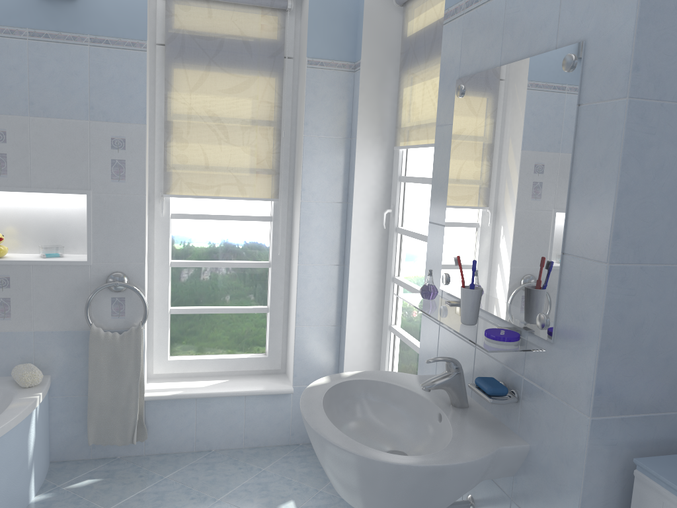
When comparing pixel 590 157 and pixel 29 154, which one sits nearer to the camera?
pixel 590 157

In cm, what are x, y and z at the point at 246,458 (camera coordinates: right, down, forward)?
(-48, 106, 304)

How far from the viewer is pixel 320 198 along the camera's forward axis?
10.0ft

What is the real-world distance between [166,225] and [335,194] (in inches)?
35.2

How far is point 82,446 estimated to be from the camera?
9.60 ft

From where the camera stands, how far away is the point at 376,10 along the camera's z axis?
2884mm

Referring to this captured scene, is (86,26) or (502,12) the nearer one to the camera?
(502,12)

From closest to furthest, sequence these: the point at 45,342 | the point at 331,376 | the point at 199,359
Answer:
the point at 331,376
the point at 45,342
the point at 199,359

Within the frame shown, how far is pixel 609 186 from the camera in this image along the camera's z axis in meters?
1.20

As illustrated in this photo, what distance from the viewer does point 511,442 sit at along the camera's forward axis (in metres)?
1.47

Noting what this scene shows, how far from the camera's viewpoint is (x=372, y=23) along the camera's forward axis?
2.89 m

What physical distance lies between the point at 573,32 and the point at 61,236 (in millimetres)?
2540

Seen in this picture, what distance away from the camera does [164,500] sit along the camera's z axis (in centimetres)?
262

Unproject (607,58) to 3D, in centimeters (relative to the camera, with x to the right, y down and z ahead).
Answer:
(56, -40, 121)

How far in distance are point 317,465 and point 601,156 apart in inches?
90.1

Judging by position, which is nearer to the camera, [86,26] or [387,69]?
[86,26]

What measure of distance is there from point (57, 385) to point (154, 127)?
136 centimetres

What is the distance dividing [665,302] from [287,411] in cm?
228

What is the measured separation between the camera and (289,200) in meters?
3.22

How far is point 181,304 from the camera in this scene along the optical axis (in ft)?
10.3

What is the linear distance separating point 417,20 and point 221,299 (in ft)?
5.69

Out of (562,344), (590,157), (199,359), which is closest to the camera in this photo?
(590,157)

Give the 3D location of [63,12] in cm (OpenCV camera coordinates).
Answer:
(-123, -108, 263)
